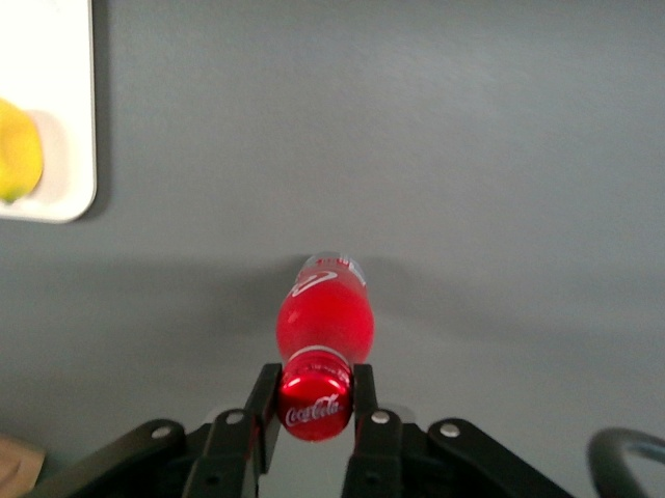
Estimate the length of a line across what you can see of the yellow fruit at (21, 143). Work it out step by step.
True size ~ 7.1 cm
Edge pixels: (21, 110), (21, 197)
Apparent size = 197 - 110 = 87 px
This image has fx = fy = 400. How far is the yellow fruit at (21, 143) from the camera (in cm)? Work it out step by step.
Depth = focal length * true size / apparent size = 400 * 7.1 / 87 = 32.6 cm
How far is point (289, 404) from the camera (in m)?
0.129
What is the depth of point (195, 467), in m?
0.082
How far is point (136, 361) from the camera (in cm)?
39.0
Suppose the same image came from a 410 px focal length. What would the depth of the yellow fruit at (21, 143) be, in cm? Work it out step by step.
Depth = focal length * true size / apparent size = 410 * 7.1 / 87 = 33.5 cm
